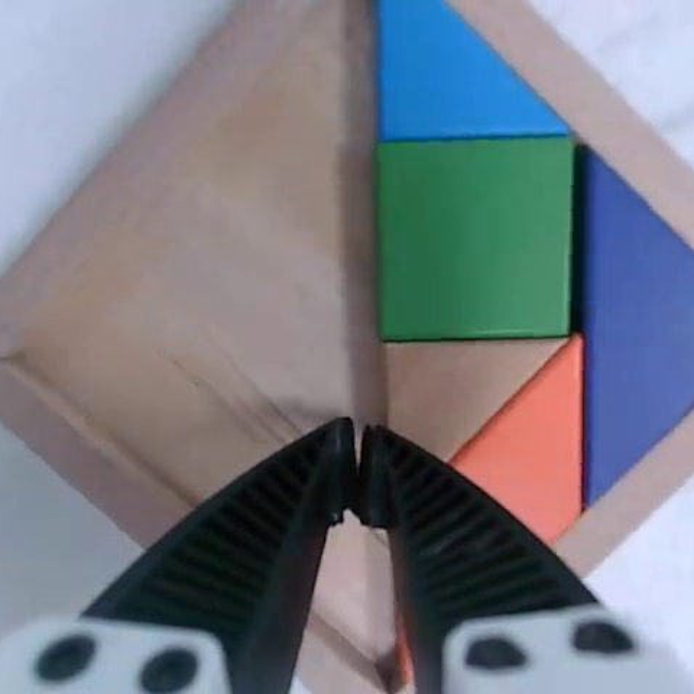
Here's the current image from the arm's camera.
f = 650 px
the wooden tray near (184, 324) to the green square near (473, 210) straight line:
2 inches
